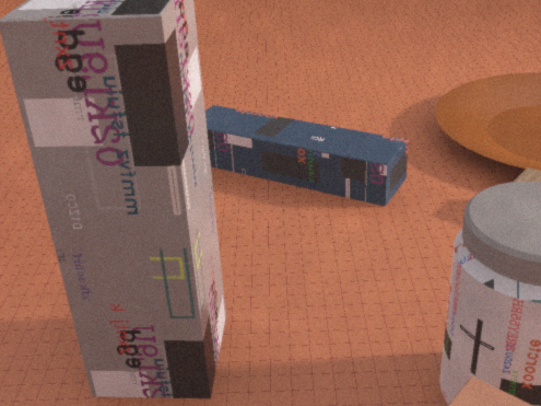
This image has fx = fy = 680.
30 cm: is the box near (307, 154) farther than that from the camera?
Yes.

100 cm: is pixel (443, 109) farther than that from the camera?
No.

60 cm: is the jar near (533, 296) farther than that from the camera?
No.

